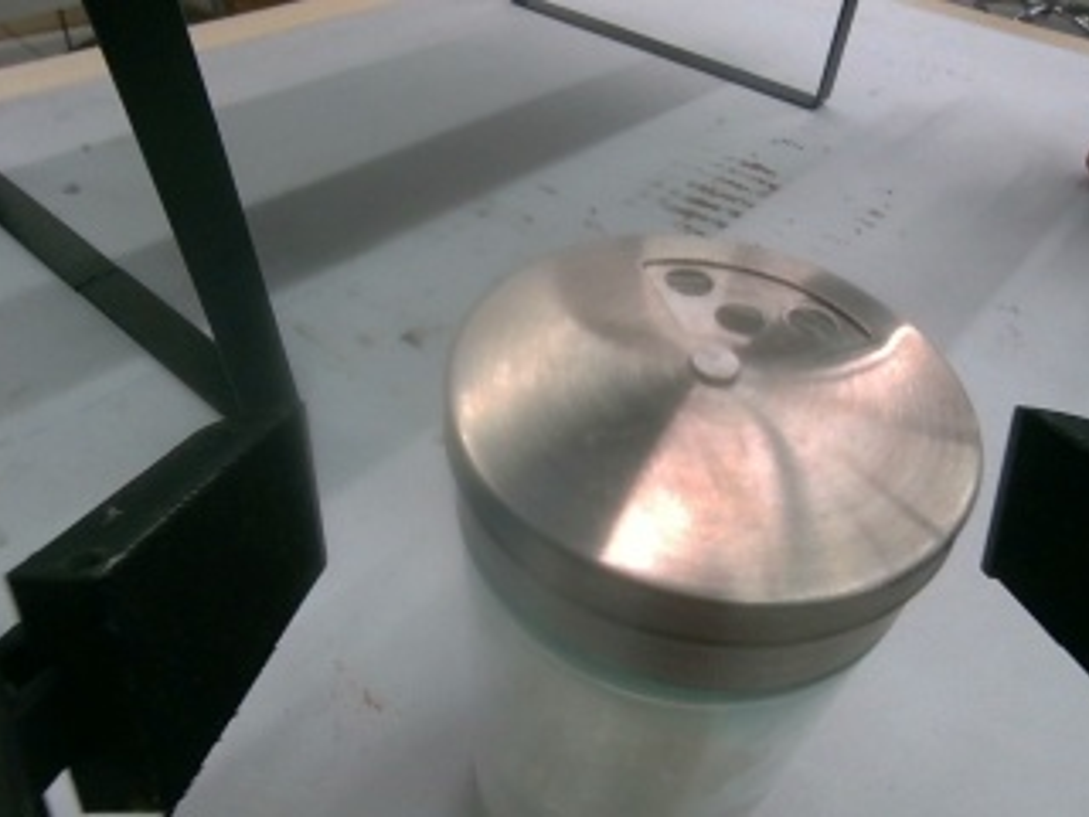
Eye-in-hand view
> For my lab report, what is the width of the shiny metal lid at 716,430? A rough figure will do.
4 cm
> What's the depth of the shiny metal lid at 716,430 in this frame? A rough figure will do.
6 cm
